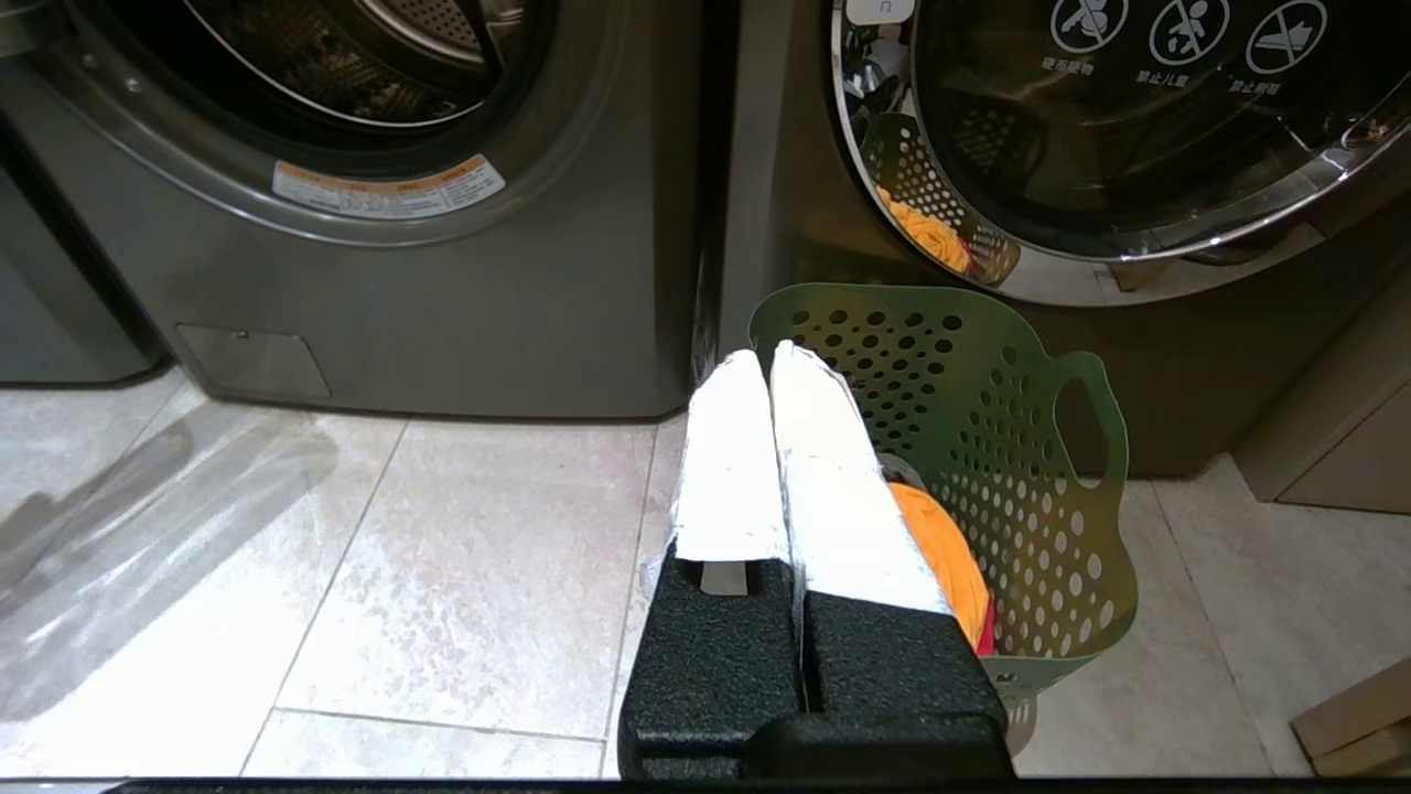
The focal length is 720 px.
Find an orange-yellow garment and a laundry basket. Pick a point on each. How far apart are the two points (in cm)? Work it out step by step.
Orange-yellow garment: pixel (938, 536), depth: about 72.3 cm
Laundry basket: pixel (948, 367), depth: about 77.1 cm
Offset across the image: about 17.4 cm
Depth offset = 77.1 - 72.3 = 4.8 cm
Total distance = sqrt(offset across the image^2 + depth offset^2) = sqrt(17.4^2 + 4.8^2) = 18.0 cm
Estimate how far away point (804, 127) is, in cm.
64.0
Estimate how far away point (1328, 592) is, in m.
0.858
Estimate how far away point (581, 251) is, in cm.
76.8
